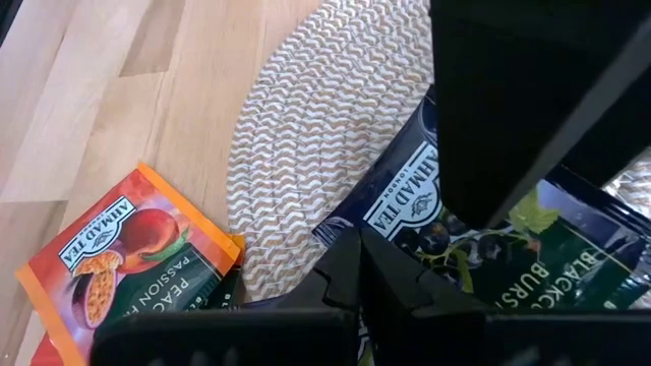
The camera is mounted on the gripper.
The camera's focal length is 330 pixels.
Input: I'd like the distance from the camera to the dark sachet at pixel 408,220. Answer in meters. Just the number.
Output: 0.101
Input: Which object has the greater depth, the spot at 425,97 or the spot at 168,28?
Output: spot at 168,28
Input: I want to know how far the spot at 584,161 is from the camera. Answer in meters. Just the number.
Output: 0.089
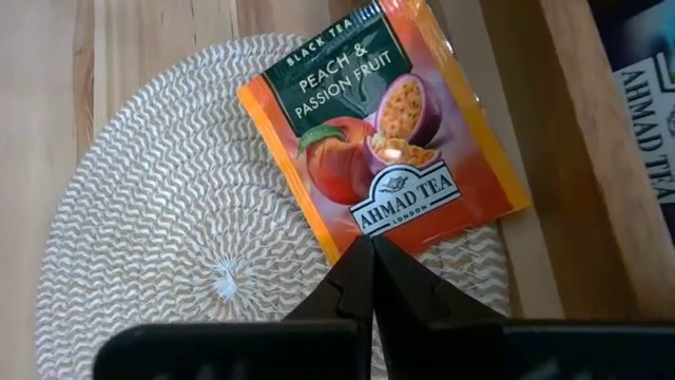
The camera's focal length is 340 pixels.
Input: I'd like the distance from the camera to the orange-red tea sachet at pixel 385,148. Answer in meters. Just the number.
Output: 0.107
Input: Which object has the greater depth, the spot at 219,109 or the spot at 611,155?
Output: spot at 219,109
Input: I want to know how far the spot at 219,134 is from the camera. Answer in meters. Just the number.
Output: 0.142
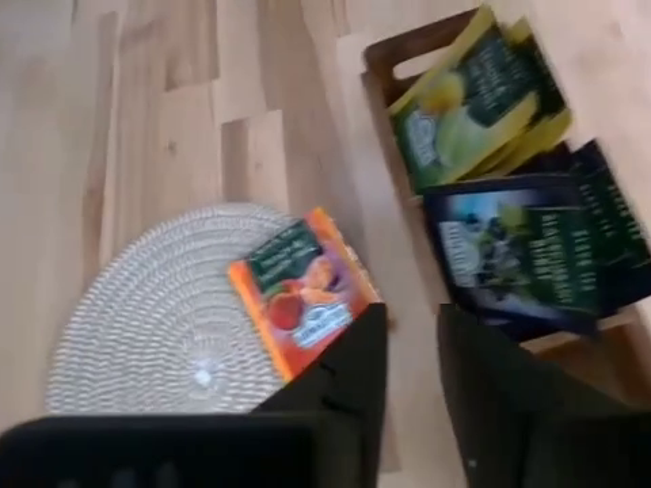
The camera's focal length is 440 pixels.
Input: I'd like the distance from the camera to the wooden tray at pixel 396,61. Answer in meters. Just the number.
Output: 0.237
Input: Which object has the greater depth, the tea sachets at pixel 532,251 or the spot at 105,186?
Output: spot at 105,186
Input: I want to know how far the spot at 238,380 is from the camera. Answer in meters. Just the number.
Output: 0.246
